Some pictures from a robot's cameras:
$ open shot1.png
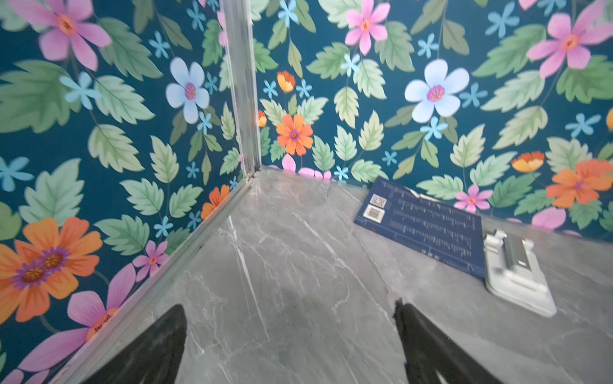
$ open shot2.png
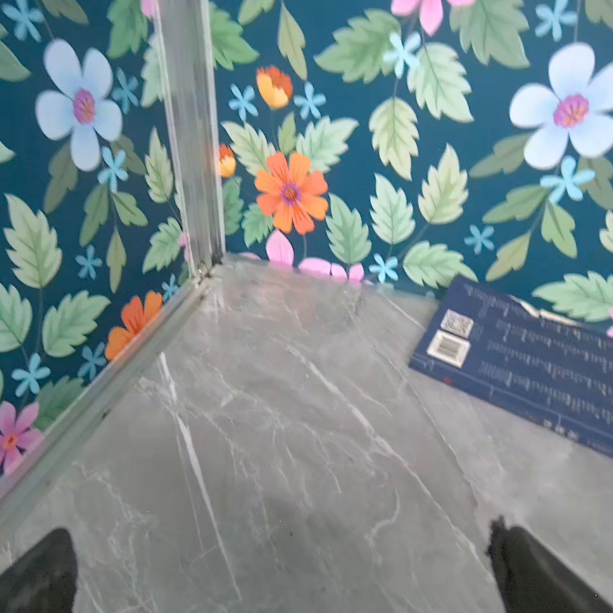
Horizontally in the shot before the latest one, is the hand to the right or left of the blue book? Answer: left
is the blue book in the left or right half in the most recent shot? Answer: right
